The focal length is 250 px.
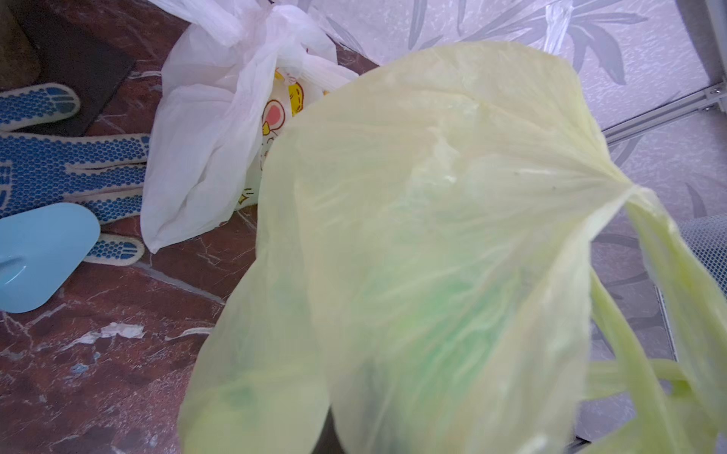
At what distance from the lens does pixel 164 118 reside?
19.7 centimetres

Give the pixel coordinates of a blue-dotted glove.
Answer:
[58,165]

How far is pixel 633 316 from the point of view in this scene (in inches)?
24.49

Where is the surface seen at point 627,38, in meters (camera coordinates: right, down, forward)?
(0.506, -0.335, 0.485)

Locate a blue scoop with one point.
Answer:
(42, 255)

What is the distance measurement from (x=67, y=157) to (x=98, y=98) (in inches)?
2.77

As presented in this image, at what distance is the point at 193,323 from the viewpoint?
0.273m

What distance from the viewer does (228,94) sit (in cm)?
19.2

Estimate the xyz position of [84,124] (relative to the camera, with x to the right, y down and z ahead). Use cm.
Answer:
(-28.0, -9.6, 25.7)

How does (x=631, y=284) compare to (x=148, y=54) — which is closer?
(x=148, y=54)

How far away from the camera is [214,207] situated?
231 millimetres

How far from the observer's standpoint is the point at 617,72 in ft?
1.811

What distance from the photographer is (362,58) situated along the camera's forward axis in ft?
1.627

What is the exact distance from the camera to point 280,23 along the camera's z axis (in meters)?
0.218

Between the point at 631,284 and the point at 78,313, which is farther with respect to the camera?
the point at 631,284

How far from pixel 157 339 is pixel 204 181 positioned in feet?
0.546

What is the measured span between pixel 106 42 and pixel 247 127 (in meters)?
0.239

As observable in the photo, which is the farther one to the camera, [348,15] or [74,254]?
[348,15]

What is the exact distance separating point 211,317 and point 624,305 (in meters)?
0.904
